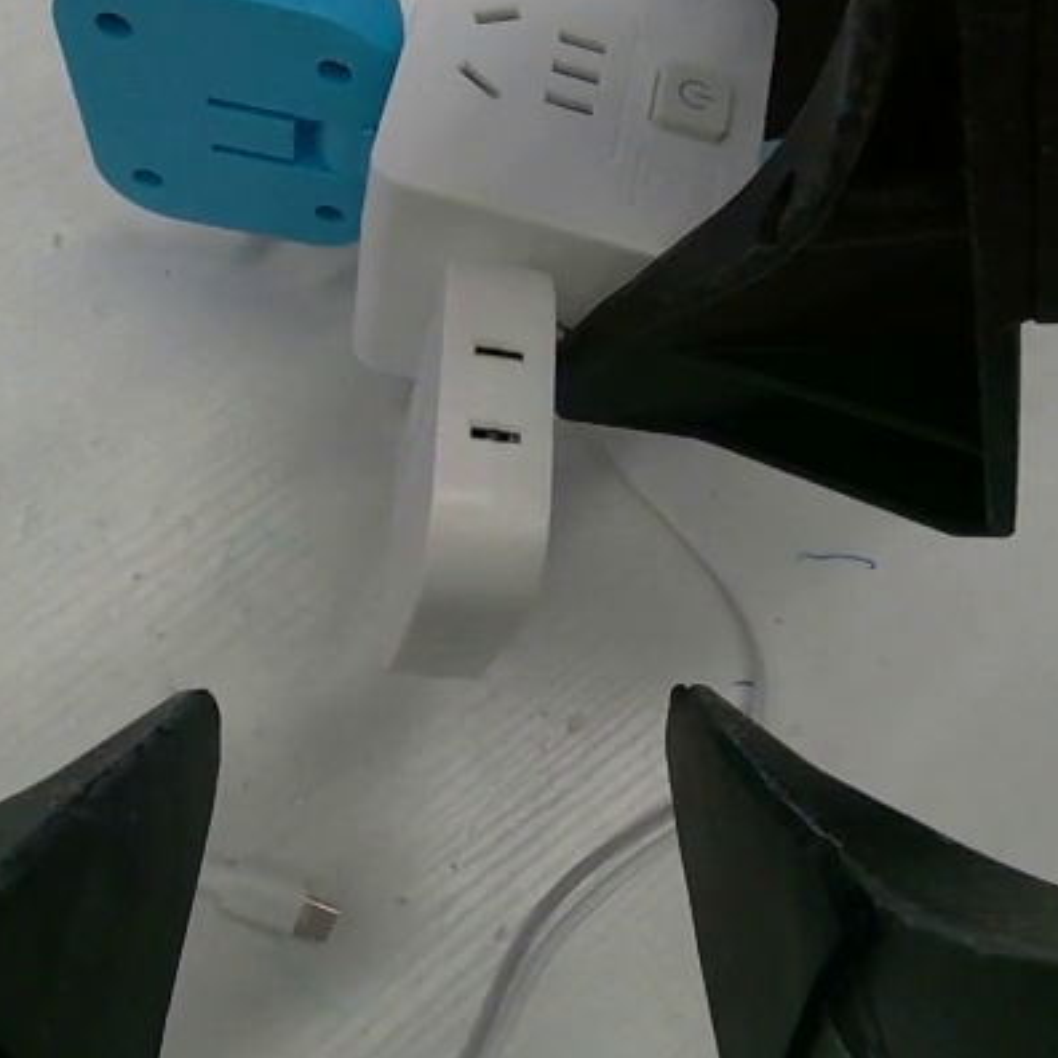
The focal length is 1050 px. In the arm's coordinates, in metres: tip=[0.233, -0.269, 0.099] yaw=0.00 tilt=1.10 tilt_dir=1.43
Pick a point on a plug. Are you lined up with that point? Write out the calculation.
Plug: pixel (228, 44)
Going straight down, the gripper lands at: (359, 734)
Gap right in the picture ≈ -0.036 m
Gap up in the picture ≈ 0.103 m
Picture right, in the arm's axes = (cos(yaw), sin(yaw)) = (cos(0.00), sin(0.00)) = (1.000, 0.000)
Picture up, in the arm's axes = (-sin(yaw), cos(yaw)) = (0.000, 1.000)
Move = gap right · picture right + gap up · picture up = -0.036 · (1.000, 0.000) + 0.103 · (0.000, 1.000) = (-0.036, 0.103) m
New position = tip + move = (0.233, -0.269) + (-0.036, 0.103) = (0.197, -0.166) m
Length of the move = √((-0.036)² + 0.103²) = 0.109 m
Lined up (within 0.02 m)? 0.109 ≥ 0.02, so no
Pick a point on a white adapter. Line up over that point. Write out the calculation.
White adapter: pixel (573, 124)
Going straight down, the gripper lands at: (359, 734)
Gap right in the picture ≈ 0.015 m
Gap up in the picture ≈ 0.086 m
Picture right, in the arm's axes = (cos(yaw), sin(yaw)) = (cos(0.00), sin(0.00)) = (1.000, 0.000)
Picture up, in the arm's axes = (-sin(yaw), cos(yaw)) = (0.000, 1.000)
Move = gap right · picture right + gap up · picture up = 0.015 · (1.000, 0.000) + 0.086 · (0.000, 1.000) = (0.015, 0.086) m
New position = tip + move = (0.233, -0.269) + (0.015, 0.086) = (0.248, -0.183) m
Length of the move = √(0.015² + 0.086²) = 0.087 m
Lined up before the move (within 0.02 m)? 0.087 ≥ 0.02, so no
